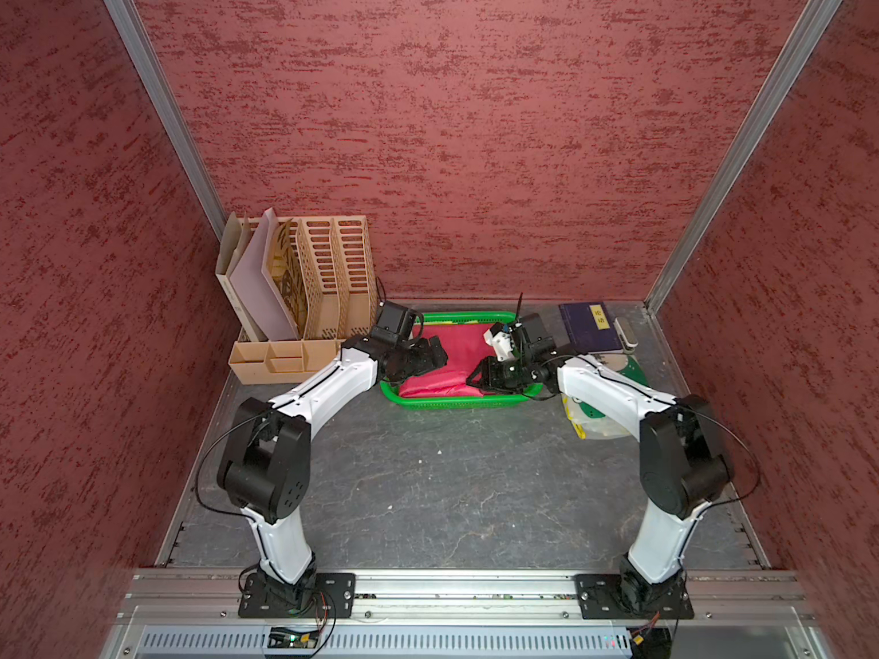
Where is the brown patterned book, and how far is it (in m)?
(285, 267), 1.027 m
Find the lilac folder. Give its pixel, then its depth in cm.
(267, 315), 98.8 cm
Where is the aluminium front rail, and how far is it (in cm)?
(775, 598), 76.9 cm
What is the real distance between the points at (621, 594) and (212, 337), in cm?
103.6
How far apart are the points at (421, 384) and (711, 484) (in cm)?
58.8
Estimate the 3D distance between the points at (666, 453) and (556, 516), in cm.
43.0
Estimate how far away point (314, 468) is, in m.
0.916
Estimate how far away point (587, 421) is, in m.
0.961
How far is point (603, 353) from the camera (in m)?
1.088
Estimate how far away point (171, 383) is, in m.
0.875
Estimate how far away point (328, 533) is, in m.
0.826
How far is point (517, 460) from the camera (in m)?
0.927
